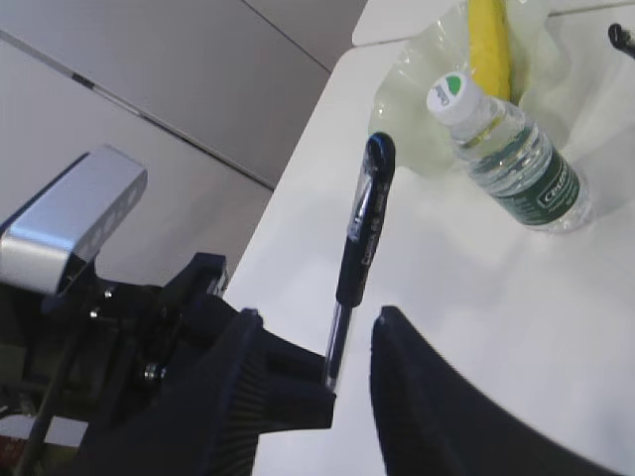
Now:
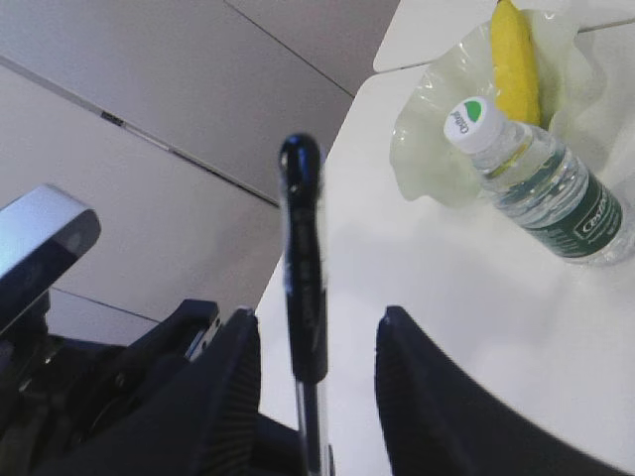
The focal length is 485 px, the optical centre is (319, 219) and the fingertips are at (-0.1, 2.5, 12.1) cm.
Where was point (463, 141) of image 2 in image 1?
[444, 113]
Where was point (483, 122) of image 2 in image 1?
[462, 96]
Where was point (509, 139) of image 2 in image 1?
[484, 113]
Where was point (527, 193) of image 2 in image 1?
[497, 164]
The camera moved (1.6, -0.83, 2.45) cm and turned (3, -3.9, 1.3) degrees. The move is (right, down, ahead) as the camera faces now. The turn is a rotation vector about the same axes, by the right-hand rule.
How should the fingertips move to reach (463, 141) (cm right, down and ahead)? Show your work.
In image 1: (444, 113)
Lens distortion: small
Without the rotation = (444, 113) rotated by (-3, 3.9, -1.3) degrees = (476, 134)
Disparity in x = 476 − 463 = 13 px
Pixels from centre = 476 − 319 = 157 px
Depth = (focal length × move right − pixels from centre × move ahead) ÷ disparity = (485 × 1.6 − 157 × 2.45) ÷ 13 = (776 − 384.65) ÷ 13 = 391.35 ÷ 13 = 30.1 cm
Right of the camera = (x − centre x) × depth ÷ focal length = (463 − 319) × 30.1 ÷ 485 = 8.9 cm
Down from the camera = (y − centre y) × depth ÷ focal length = (141 − 219) × 30.1 ÷ 485 = -4.8 cm
From the fingertips = (right, down, depth) − fingertips = (8.9, -4.8, 30.1) − (-0.1, 2.5, 12.1) = (9.0, -7.3, 18.0) cm
Between the fingers? no
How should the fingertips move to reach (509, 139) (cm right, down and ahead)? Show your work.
In image 1: (484, 113)
Lens distortion: small
Without the rotation = (484, 113) rotated by (-3, 3.9, -1.3) degrees = (518, 133)
Disparity in x = 518 − 509 = 9 px, too small to triangulate
Depth ≈ 30.4 cm
Right of the camera = (x − centre x) × depth ÷ focal length = (509 − 319) × 30.4 ÷ 485 = 11.9 cm
Down from the camera = (y − centre y) × depth ÷ focal length = (139 − 219) × 30.4 ÷ 485 = -5.0 cm
From the fingertips = (right, down, depth) − fingertips = (11.9, -5.0, 30.4) − (-0.1, 2.5, 12.1) = (12.0, -7.5, 18.3) cm
Between the fingers? no
